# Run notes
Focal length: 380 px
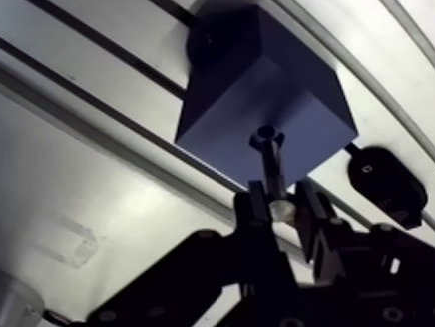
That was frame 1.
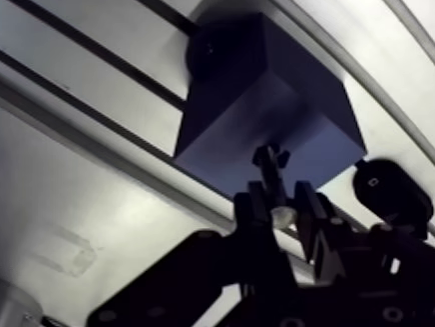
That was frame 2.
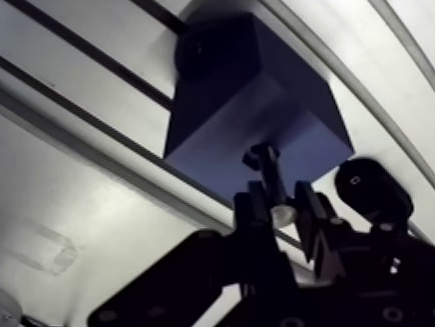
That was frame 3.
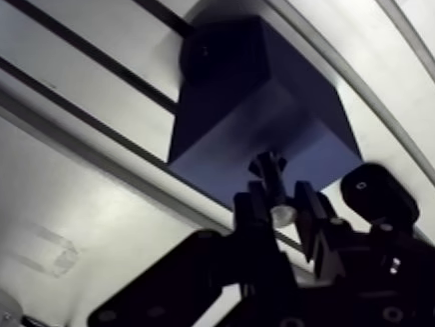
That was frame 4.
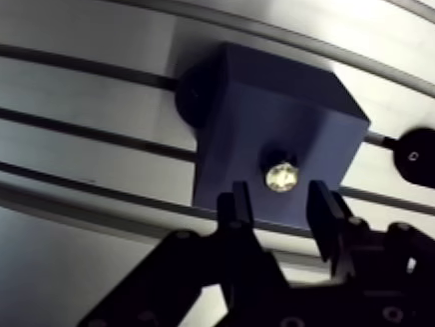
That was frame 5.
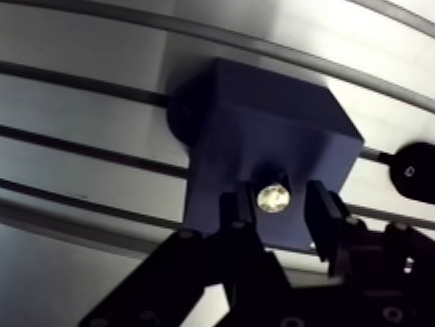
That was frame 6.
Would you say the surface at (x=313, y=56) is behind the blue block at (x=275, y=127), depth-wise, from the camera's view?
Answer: Yep.
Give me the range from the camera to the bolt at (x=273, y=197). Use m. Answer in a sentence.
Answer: The camera sees the bolt at (x=273, y=197) at a depth of 0.180 m.
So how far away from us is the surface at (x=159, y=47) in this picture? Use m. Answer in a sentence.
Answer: From where the picture was taken, the surface at (x=159, y=47) is about 0.221 m away.
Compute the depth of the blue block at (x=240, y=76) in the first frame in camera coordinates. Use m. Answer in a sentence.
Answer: The camera is separated from the blue block at (x=240, y=76) in the first frame by 0.185 m.
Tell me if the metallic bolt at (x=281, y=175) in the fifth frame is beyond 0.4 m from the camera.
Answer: Nope.
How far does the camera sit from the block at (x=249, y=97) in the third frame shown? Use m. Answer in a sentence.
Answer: The range from the camera to the block at (x=249, y=97) in the third frame shown is 0.175 m.
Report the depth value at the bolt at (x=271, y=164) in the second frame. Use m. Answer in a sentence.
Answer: The range from the camera to the bolt at (x=271, y=164) in the second frame is 0.185 m.
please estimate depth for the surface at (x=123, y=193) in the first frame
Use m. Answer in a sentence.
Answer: The distance from the camera to the surface at (x=123, y=193) in the first frame is 0.335 m.
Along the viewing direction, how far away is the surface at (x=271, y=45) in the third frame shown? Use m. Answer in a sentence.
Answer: The camera sees the surface at (x=271, y=45) in the third frame shown at a depth of 0.200 m.
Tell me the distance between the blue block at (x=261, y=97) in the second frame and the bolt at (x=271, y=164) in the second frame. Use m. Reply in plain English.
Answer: Straight-line distance, the blue block at (x=261, y=97) in the second frame to the bolt at (x=271, y=164) in the second frame: 0.034 m.
